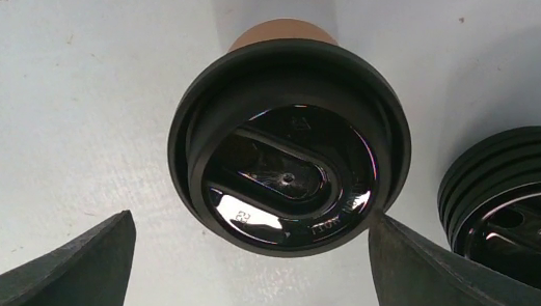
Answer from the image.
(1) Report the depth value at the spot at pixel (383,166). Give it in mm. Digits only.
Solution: 150
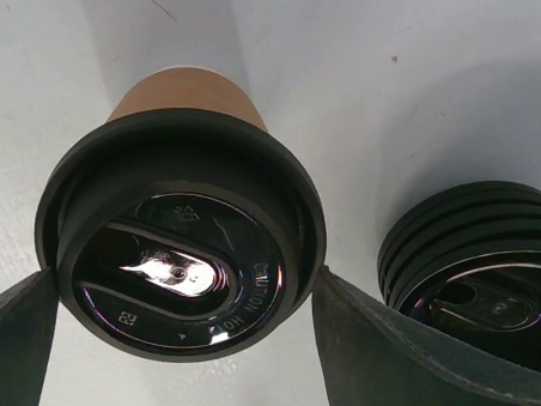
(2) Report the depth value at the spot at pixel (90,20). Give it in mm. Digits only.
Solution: 202
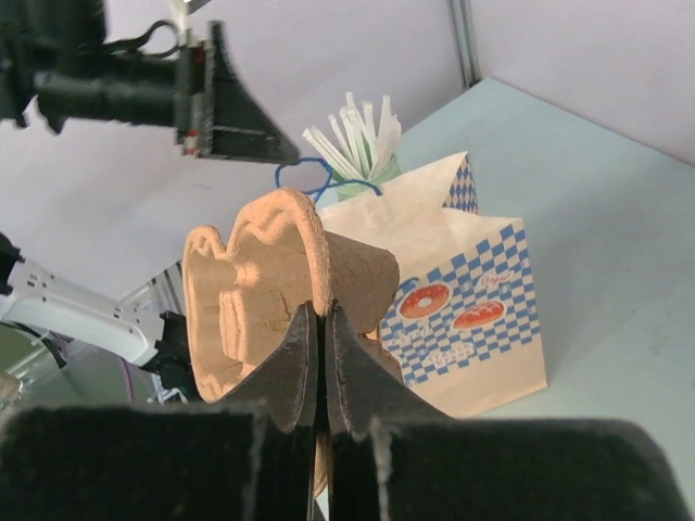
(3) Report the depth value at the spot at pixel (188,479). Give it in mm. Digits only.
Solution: 30
